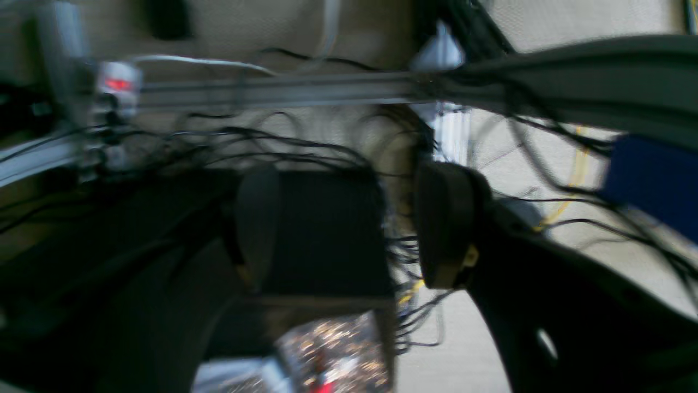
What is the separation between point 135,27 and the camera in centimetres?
61.7

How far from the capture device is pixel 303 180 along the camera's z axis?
636 millimetres

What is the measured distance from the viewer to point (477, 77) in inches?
14.73

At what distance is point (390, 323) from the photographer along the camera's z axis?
0.944 ft

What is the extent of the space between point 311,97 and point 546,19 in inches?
21.26

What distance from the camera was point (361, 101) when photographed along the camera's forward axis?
2.090 feet

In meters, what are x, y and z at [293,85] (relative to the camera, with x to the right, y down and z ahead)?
(-0.133, -0.248, 0.641)

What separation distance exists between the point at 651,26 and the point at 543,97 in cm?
67.1

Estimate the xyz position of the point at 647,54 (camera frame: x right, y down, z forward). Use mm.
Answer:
(177, -88, 175)

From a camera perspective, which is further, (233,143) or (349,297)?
(233,143)

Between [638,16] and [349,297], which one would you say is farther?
[638,16]

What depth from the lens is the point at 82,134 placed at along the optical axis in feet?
1.925

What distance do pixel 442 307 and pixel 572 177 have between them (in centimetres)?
45.9

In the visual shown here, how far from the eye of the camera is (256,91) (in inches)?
25.51

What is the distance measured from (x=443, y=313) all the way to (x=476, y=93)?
2.041 feet

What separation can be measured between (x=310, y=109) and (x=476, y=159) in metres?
0.416

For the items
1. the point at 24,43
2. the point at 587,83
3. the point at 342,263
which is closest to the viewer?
the point at 587,83

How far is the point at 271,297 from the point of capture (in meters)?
0.288

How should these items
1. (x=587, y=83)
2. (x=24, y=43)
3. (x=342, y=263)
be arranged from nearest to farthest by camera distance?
(x=587, y=83) < (x=342, y=263) < (x=24, y=43)

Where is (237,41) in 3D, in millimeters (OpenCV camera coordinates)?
(-247, -333, 622)

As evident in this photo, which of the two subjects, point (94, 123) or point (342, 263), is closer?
point (342, 263)

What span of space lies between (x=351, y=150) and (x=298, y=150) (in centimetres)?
13.2

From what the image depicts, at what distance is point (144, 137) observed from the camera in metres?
0.700
